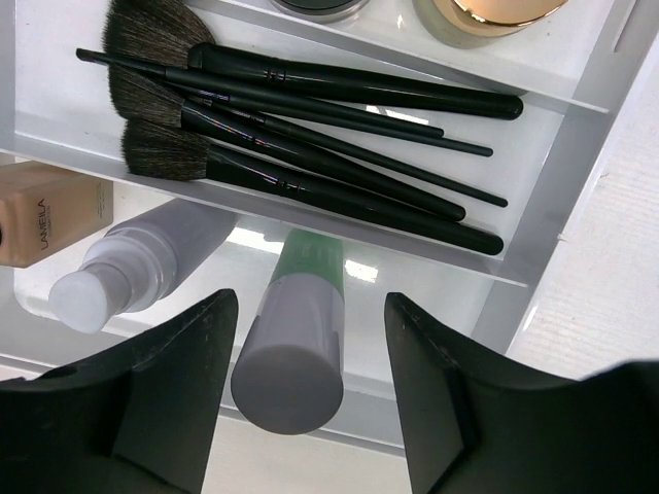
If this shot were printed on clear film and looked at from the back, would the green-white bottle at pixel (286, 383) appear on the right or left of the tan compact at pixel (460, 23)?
Right
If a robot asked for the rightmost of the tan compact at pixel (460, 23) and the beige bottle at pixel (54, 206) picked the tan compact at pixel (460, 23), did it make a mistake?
No
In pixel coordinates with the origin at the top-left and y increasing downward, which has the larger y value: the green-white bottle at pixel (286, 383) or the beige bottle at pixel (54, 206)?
The green-white bottle
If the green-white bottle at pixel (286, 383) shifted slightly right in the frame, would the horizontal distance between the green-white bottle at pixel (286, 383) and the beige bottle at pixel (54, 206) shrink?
No
